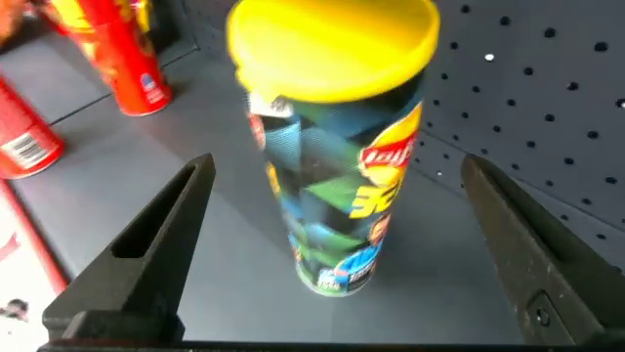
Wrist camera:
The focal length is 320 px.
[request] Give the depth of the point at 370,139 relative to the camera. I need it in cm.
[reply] 11.1 centimeters.
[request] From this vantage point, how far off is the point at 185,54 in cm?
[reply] 47.3 centimeters.
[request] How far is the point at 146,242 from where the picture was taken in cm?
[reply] 8.5 centimeters.
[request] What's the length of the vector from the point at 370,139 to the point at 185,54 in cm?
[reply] 45.1 centimeters.
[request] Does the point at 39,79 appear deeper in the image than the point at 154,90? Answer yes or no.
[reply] Yes.
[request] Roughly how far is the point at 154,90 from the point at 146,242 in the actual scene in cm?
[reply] 34.9 centimeters.
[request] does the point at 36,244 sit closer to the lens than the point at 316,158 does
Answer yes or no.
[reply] No.
